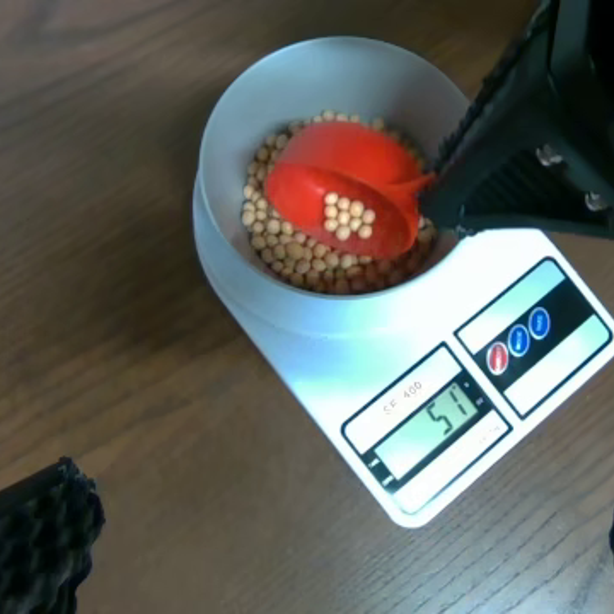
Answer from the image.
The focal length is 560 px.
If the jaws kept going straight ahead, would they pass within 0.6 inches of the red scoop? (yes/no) No.
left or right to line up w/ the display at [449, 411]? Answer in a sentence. That's right.
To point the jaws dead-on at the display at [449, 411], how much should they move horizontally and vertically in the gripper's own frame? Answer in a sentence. Aligning the claw with the display at [449, 411] in the tool frame takes 1.7 inches to the right and 3.6 inches down.
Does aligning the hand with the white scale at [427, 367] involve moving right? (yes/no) Yes.
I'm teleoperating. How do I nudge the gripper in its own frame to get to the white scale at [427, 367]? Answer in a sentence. It's 1.3 inches to the right, 2.9 inches down and 6.3 inches forward.
